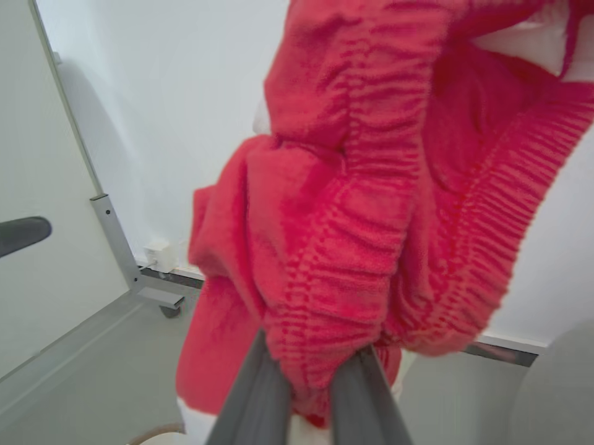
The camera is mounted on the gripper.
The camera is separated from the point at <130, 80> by 81.4 cm.
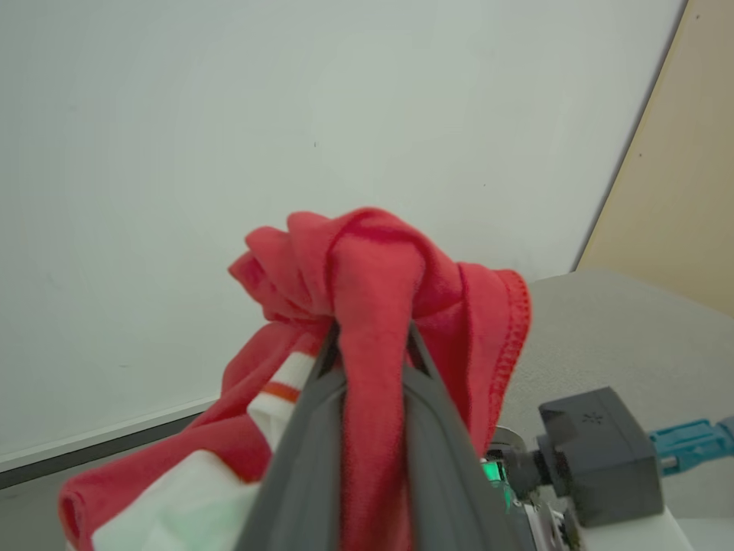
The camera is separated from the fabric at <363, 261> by 9.1 cm.
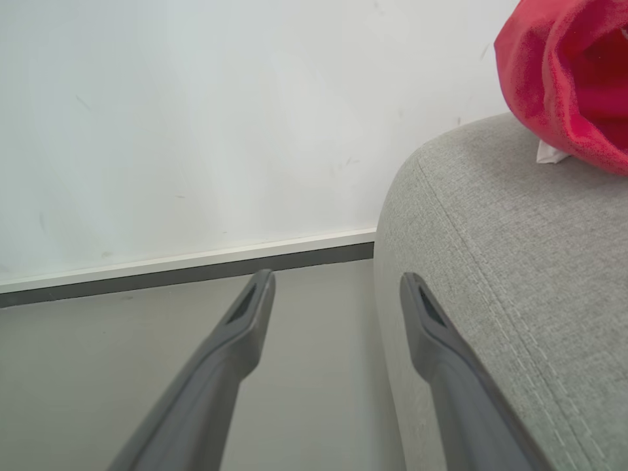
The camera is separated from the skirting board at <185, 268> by 68.1 cm.
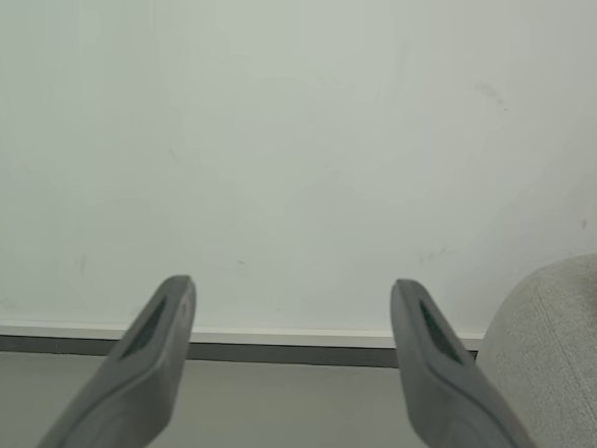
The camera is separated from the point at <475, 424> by 7.1 cm.
